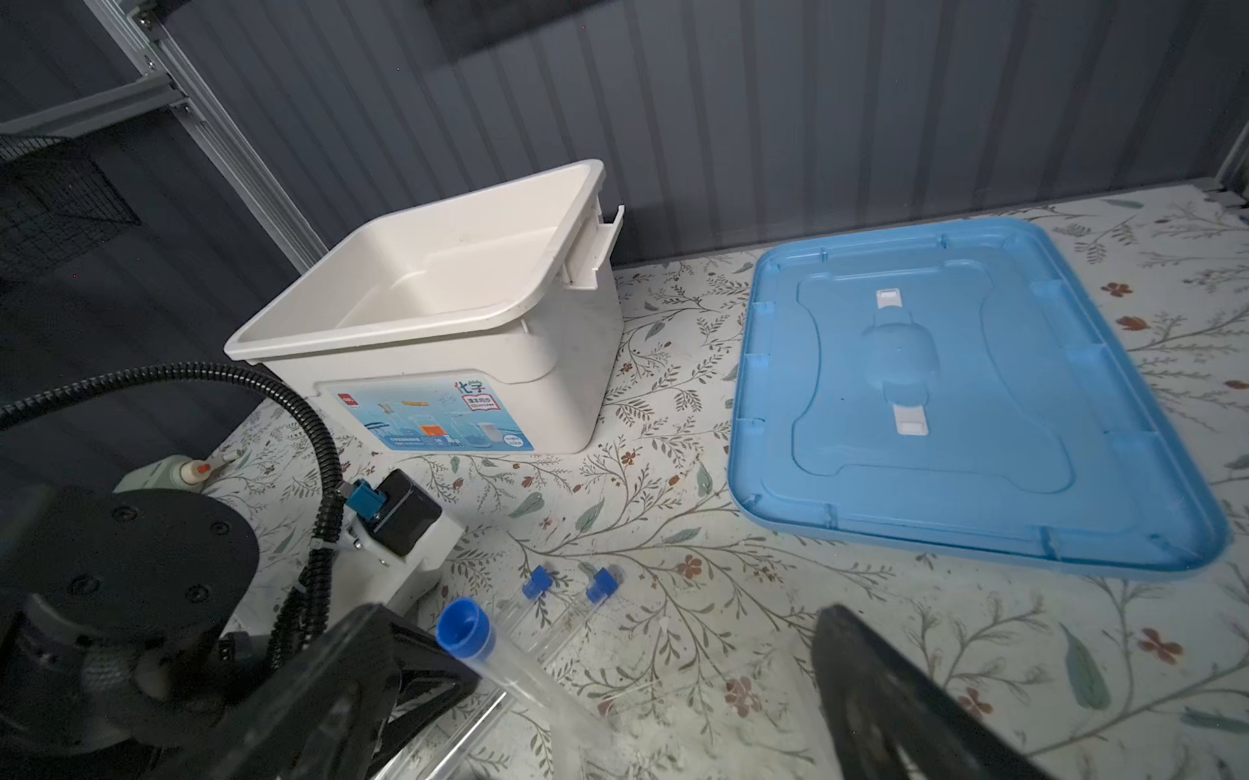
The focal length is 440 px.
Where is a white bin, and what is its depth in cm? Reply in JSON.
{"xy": [449, 329], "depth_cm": 28.7}
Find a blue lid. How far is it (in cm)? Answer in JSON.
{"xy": [466, 637], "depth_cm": 14.9}
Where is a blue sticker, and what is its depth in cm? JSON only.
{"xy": [440, 415], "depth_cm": 39.5}
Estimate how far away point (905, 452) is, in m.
0.303
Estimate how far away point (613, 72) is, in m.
0.499
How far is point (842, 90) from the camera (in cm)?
45.3
